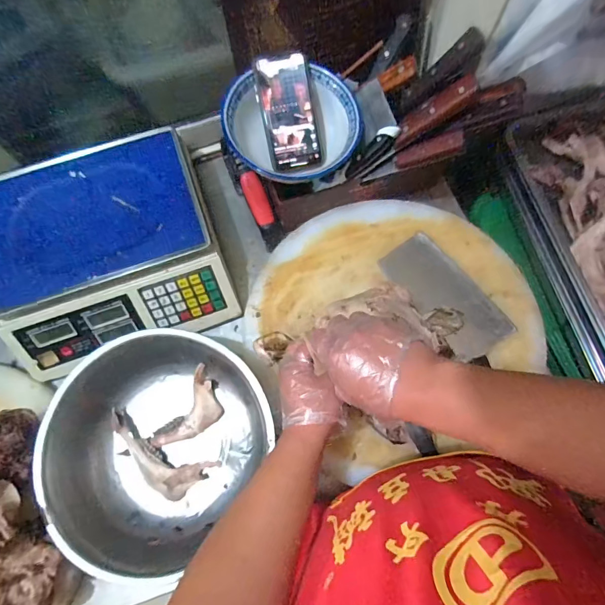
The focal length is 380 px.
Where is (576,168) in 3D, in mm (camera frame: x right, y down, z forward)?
(461, -223, 654)

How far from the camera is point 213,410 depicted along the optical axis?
568 mm

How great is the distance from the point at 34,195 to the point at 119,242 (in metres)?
0.151

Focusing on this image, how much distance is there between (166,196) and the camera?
0.570m

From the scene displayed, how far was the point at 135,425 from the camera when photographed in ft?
1.910

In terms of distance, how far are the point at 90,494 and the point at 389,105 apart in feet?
2.262

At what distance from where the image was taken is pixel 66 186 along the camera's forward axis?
1.901ft

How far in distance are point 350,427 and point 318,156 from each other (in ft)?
1.324

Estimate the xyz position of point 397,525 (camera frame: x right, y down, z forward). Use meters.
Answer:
(0.078, 0.184, 0.306)

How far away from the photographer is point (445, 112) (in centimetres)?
51.3

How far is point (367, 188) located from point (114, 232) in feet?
1.286

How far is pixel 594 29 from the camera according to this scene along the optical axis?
507 millimetres

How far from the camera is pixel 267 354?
0.513 m

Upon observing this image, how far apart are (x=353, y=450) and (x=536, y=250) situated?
1.473ft

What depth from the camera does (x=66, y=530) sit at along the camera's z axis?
46.1cm

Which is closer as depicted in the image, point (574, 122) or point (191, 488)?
point (191, 488)

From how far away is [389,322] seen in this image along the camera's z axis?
0.365m

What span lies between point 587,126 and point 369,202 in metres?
0.396

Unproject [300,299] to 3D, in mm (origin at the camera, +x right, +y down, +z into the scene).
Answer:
(-2, -3, 605)

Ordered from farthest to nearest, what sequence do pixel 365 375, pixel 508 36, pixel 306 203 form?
pixel 306 203, pixel 508 36, pixel 365 375

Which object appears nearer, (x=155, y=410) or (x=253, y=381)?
(x=253, y=381)

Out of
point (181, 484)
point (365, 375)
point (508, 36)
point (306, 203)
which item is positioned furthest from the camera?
point (306, 203)

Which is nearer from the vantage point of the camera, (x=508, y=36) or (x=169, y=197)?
(x=508, y=36)
